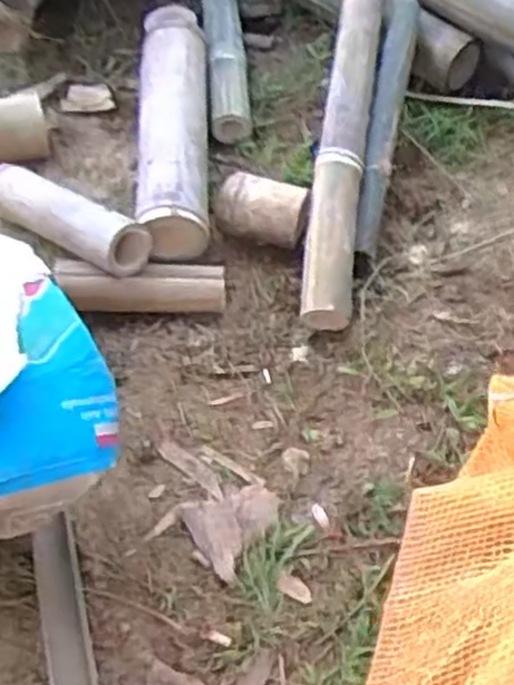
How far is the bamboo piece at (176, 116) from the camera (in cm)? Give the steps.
Edges: (173, 4), (171, 260)
True size ≈ 33.1 cm
Apparent size = sqrt((173 - 171)^2 + (260 - 4)^2) = 256 px
Focal length ≈ 810 px
Distance from the camera = focal length * true size / apparent size = 810 * 33.1 / 256 = 104.7 cm
